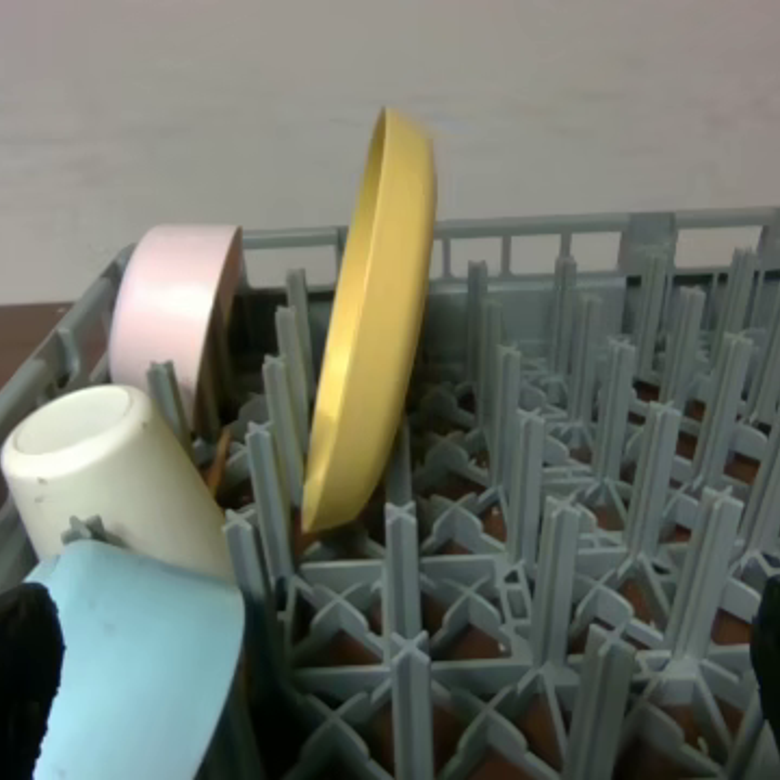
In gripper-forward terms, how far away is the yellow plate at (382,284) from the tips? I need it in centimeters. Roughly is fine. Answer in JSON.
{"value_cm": 14}
